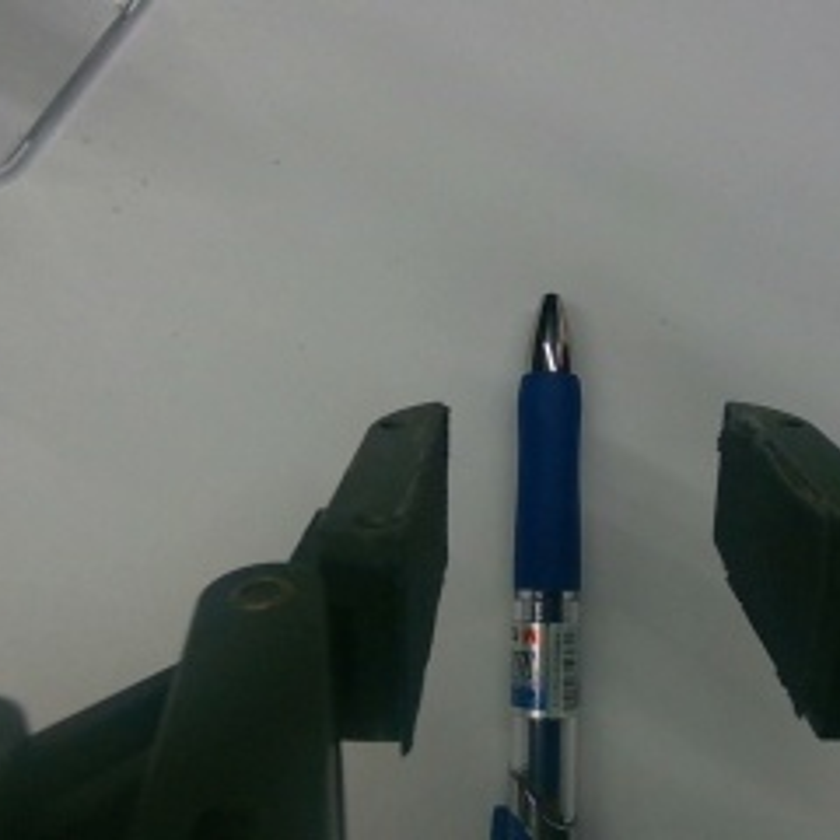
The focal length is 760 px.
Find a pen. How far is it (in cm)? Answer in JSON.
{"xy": [558, 407], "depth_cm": 13.6}
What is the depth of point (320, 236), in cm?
15.2
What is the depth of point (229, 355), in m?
0.146
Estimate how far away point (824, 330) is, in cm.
14.8
